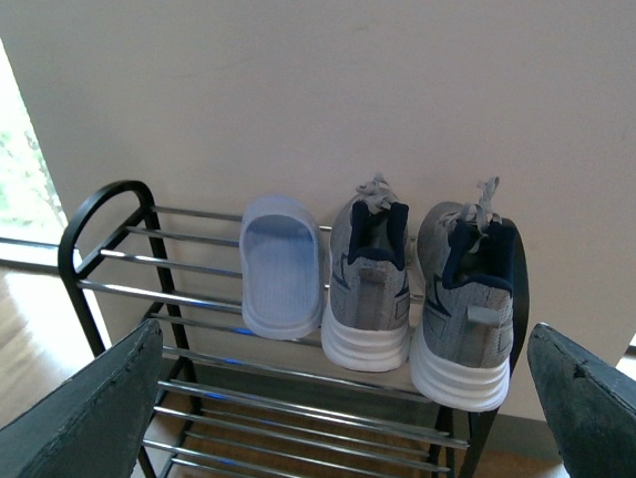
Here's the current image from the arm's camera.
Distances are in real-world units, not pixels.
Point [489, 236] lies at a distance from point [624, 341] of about 41.4 centimetres.
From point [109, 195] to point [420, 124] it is 37.9 centimetres.
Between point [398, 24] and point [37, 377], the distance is 114.3 centimetres.
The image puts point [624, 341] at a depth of 62.6 centimetres.
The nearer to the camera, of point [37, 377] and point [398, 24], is point [398, 24].
